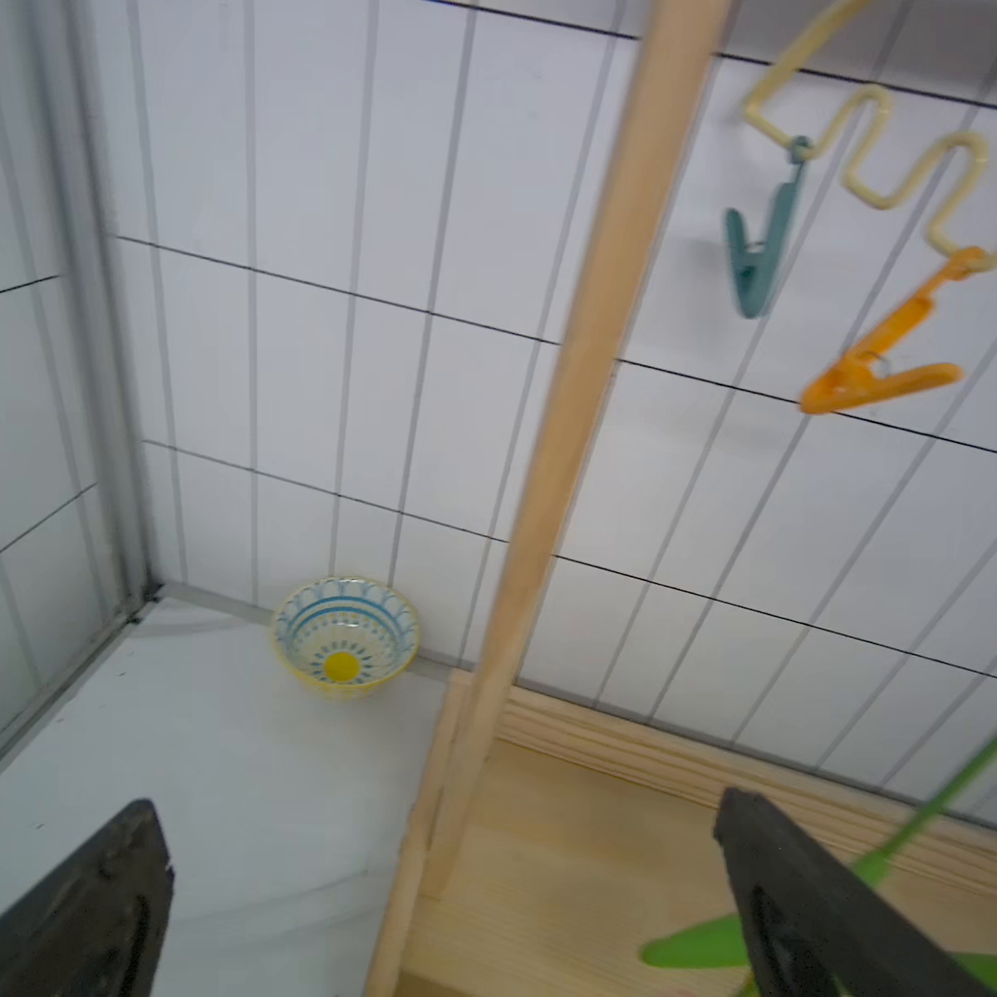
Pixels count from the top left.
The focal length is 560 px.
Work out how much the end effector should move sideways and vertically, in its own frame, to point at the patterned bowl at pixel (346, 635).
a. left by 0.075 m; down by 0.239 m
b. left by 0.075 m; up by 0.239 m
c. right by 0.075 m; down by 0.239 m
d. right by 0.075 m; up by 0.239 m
a. left by 0.075 m; down by 0.239 m
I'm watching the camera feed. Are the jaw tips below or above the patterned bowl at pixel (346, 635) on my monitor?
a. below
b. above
a. below
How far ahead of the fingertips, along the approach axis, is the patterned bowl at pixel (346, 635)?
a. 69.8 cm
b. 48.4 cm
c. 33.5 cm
c. 33.5 cm
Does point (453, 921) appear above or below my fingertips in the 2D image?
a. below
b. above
a. below
